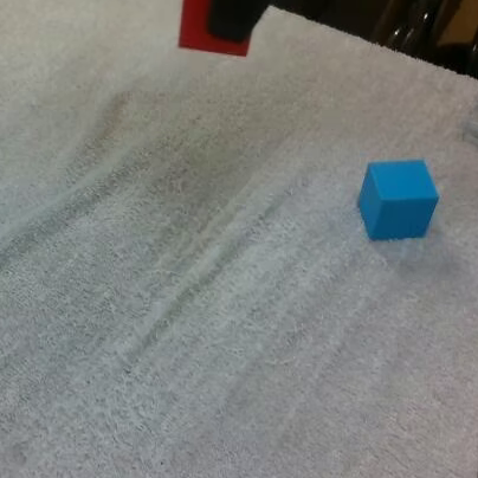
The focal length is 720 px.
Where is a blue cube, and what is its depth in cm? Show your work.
Pixel: (399, 198)
Edge pixels: (358, 201), (438, 198)
Span in the image = √((438 - 358)² + (201 - 198)²) = 80 px
Real span ≈ 5.4 cm
Distance = focal length · real span / span in the image = 720 · 5.4 / 80 = 48.6 cm
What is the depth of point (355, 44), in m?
0.630
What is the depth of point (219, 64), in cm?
61.3
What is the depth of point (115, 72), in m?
0.607
